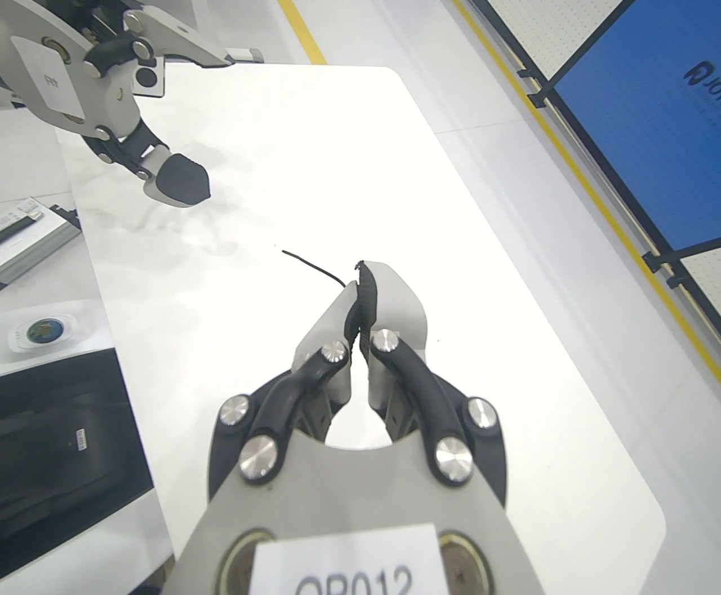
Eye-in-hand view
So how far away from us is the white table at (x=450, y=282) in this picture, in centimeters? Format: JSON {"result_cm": 42.3}
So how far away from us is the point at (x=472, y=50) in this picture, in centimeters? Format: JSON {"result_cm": 194.1}
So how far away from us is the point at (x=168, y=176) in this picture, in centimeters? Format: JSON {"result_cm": 22.4}
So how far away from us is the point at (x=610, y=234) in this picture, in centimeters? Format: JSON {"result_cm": 169.1}
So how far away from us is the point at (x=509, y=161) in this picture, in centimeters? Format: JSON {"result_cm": 166.2}
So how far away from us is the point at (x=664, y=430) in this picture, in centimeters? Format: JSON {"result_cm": 133.7}
